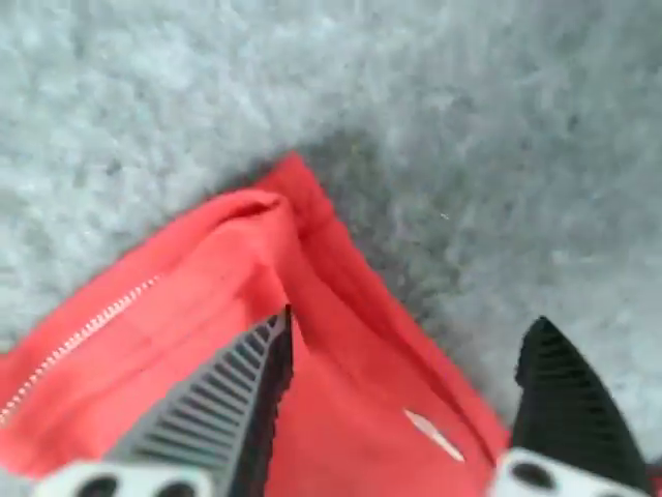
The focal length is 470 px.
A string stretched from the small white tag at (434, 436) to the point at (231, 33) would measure 15.7 cm.
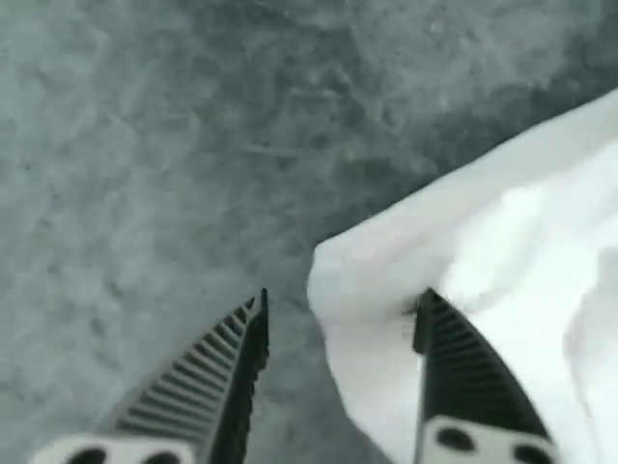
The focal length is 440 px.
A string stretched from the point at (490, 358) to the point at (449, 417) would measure 2.3 cm.
